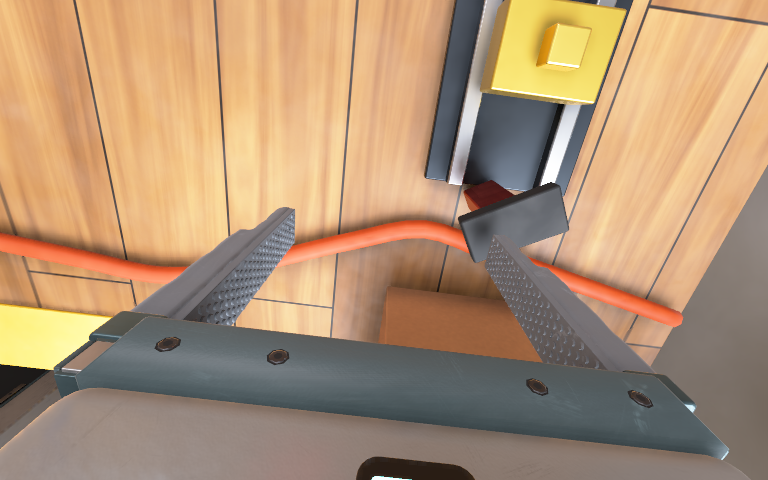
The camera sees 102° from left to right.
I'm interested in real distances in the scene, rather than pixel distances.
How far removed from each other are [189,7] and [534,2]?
0.276 meters

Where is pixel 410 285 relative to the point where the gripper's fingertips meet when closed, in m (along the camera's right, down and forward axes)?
(0.025, 0.054, 0.156)

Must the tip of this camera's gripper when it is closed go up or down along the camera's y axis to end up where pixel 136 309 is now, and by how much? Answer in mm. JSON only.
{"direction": "down", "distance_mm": 22}

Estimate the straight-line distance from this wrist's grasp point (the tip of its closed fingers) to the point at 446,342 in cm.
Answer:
13.2

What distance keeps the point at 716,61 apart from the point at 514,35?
20.6 centimetres

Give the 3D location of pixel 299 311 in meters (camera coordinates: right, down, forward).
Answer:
(-0.103, 0.087, 0.382)

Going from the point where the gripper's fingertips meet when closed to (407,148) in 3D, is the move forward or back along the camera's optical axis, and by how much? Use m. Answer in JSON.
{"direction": "forward", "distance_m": 0.099}

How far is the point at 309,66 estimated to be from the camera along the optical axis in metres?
0.282

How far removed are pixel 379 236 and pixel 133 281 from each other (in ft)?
0.986

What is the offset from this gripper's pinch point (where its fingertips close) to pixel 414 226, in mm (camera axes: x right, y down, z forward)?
(25, -13, 110)

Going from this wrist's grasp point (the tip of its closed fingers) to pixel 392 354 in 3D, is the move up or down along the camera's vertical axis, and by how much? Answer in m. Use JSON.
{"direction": "down", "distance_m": 0.028}

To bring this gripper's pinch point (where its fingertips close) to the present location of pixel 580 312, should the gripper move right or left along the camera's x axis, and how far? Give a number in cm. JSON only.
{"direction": "right", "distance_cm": 7.2}

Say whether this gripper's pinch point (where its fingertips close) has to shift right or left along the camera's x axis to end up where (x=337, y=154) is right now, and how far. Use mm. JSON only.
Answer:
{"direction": "left", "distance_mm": 52}

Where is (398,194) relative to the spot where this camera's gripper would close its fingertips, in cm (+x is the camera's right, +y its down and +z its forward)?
(0.9, -4.6, 11.6)

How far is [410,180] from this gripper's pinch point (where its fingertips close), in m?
0.127

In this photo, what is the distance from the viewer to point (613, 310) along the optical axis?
0.371m

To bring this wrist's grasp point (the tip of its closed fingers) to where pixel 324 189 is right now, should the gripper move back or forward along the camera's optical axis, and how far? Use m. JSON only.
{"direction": "forward", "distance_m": 0.116}

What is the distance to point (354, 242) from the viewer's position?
324 mm

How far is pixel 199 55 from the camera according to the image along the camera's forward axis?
28.1cm

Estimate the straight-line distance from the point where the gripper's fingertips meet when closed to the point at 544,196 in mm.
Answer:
107
